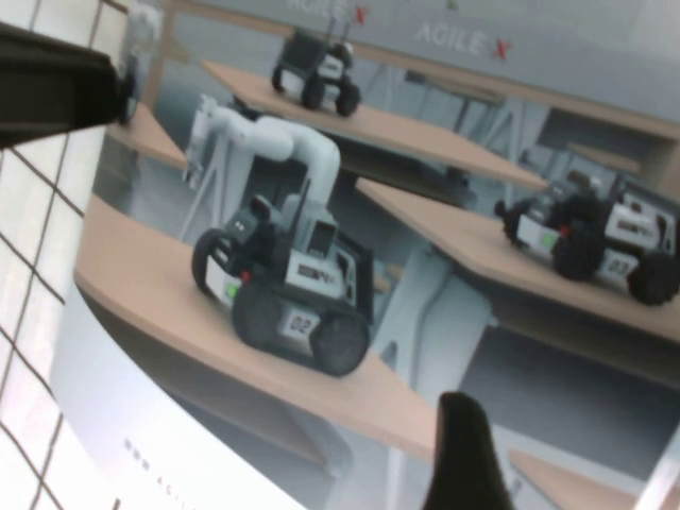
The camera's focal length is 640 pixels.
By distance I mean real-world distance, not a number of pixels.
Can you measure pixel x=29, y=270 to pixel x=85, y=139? A string stretched from pixel x=29, y=270 to pixel x=85, y=139 would measure 2.8 inches.
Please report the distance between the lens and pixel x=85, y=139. Pixel x=85, y=139 appears at a camera distance of 10.0 inches.
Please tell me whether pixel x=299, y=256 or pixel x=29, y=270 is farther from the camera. Of pixel x=299, y=256 and pixel x=29, y=270, the camera is farther from pixel x=29, y=270.
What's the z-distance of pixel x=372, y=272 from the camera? Relative to the camera, pixel x=372, y=272 sits at a depth of 5.2 inches.
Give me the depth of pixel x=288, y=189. The scene depth at pixel x=288, y=189 is 5.4 inches.
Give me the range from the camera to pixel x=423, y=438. Pixel x=423, y=438 sits 4.9 inches from the camera.
